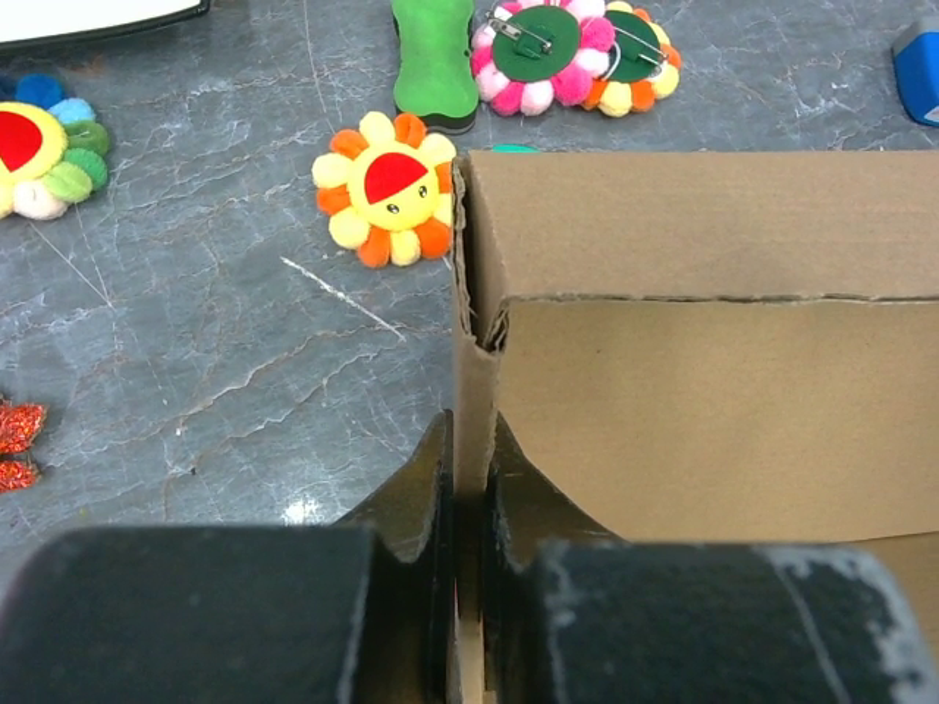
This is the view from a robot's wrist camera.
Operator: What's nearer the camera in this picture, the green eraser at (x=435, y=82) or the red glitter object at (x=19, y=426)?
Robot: the red glitter object
